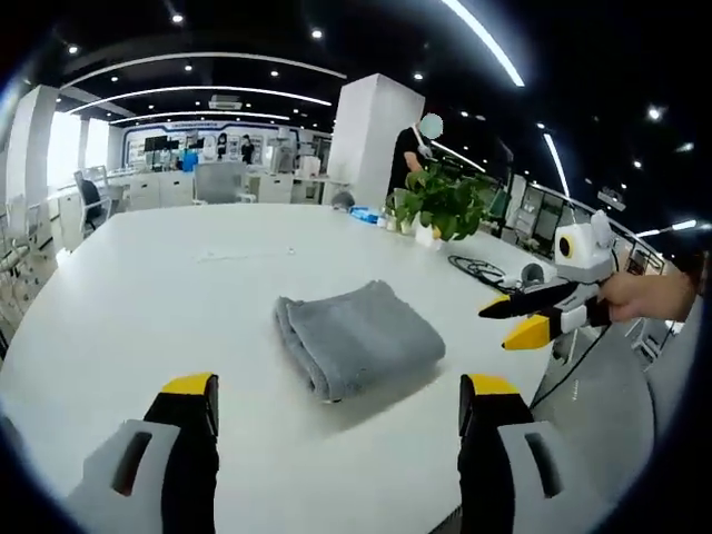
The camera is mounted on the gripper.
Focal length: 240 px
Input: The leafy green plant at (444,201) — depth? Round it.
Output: Roughly 74 cm
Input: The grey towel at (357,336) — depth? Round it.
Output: Roughly 28 cm
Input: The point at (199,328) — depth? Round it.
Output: Roughly 28 cm
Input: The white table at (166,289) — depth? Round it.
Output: Roughly 33 cm
